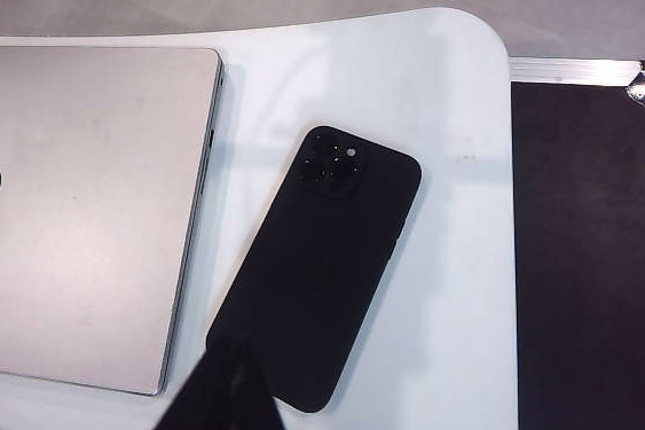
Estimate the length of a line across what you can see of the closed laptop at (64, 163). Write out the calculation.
Actual size ≈ 23.2 cm
Edges: (60, 380), (67, 47)
Apparent size = √((67 − 60)² + (380 − 47)²) = 333 px
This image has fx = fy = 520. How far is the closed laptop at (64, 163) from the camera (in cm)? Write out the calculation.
Depth = focal length × actual size / apparent size = 520 × 23.2 / 333 = 36.2 cm
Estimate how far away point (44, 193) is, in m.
0.35
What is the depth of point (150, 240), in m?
0.33
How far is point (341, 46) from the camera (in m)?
0.38
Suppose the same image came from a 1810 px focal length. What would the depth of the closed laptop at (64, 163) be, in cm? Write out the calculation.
Depth = focal length × actual size / apparent size = 1810 × 23.2 / 333 = 126.1 cm
